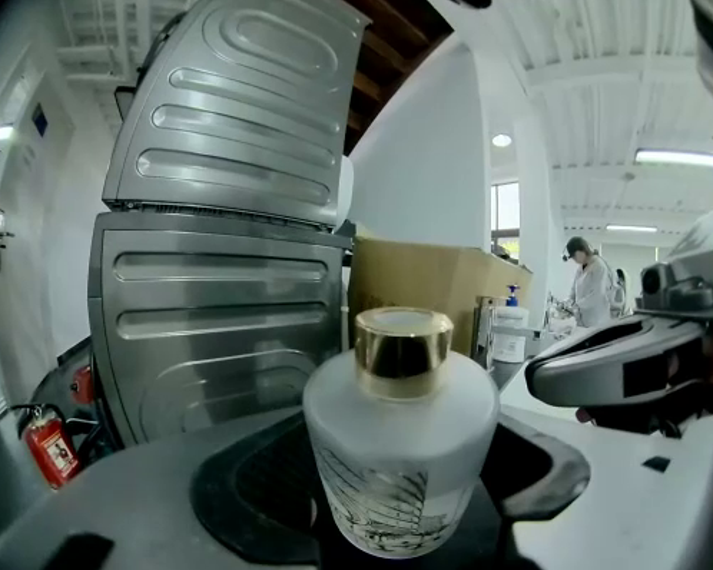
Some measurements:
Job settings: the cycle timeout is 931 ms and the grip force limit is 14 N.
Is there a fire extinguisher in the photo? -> Yes, a fire extinguisher is visible on the left side.
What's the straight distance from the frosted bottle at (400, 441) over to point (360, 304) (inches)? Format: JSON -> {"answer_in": 28.3}
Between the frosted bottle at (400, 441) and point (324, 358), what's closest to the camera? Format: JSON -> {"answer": "frosted bottle at (400, 441)"}
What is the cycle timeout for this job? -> The cycle timeout is 931 ms.
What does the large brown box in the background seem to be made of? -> The box appears to be made of cardboard.
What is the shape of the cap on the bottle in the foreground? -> The cap is cylindrical.
